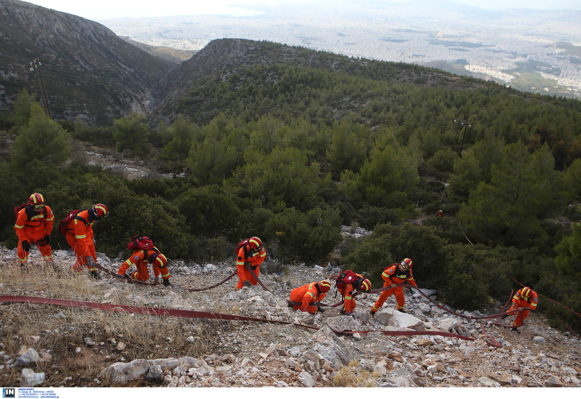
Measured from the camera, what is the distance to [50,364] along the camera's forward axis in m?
3.31

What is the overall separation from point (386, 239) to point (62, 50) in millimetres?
89974

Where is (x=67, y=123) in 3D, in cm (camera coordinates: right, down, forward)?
(-2395, -822, 3341)

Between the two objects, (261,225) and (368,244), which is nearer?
(368,244)

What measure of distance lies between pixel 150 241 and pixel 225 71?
68.5m

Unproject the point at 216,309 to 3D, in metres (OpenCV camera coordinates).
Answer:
(-1.23, 1.84, 5.20)

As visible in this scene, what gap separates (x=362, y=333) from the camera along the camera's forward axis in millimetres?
5938

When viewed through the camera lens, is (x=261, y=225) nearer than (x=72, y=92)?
Yes

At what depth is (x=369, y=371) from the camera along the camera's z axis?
4461 millimetres

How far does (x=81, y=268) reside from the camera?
618 centimetres

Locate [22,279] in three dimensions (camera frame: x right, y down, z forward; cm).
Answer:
(-438, 130, 507)

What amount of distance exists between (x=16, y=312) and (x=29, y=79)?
67.0m

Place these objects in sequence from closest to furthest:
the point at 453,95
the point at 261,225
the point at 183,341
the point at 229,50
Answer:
1. the point at 183,341
2. the point at 261,225
3. the point at 453,95
4. the point at 229,50

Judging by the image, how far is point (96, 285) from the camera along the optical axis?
5695 mm

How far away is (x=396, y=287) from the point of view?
287 inches

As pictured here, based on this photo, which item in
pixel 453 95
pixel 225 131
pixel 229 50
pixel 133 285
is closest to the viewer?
pixel 133 285

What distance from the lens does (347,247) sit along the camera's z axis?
1126cm

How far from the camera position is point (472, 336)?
6797mm

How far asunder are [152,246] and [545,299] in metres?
11.0

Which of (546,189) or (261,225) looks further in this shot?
(546,189)

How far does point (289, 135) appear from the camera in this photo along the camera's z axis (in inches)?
1054

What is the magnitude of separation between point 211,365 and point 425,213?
19343 mm

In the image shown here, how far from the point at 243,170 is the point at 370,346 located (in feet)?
42.5
